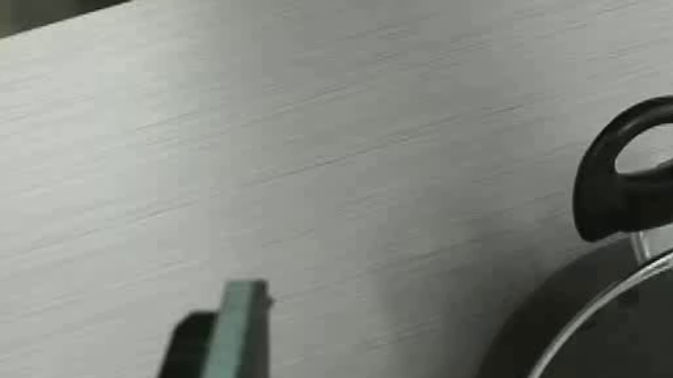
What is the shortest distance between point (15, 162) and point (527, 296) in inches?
11.40

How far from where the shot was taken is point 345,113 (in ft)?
1.75

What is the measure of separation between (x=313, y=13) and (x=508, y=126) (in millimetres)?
125

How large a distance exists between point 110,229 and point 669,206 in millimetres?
293

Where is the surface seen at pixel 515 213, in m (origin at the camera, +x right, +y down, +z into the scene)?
(0.101, 0.014, 0.541)

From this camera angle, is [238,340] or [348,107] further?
[348,107]

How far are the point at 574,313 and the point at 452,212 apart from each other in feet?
0.35

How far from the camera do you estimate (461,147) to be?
53.7 cm

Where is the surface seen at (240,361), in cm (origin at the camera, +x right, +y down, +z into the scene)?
(-1.3, 2.3, 13.0)

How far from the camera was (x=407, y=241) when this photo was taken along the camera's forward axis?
53.9 centimetres

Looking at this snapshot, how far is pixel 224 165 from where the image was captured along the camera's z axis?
0.53 meters

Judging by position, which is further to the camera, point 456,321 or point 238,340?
point 456,321

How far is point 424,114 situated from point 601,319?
15.9 cm

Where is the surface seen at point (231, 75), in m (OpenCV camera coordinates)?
(-0.058, -0.062, 0.528)

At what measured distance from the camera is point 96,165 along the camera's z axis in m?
0.53

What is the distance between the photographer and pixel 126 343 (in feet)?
1.76

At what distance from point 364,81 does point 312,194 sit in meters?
0.07

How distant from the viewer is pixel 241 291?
150mm

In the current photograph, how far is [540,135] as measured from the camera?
1.768 feet

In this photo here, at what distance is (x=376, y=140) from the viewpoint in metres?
0.53
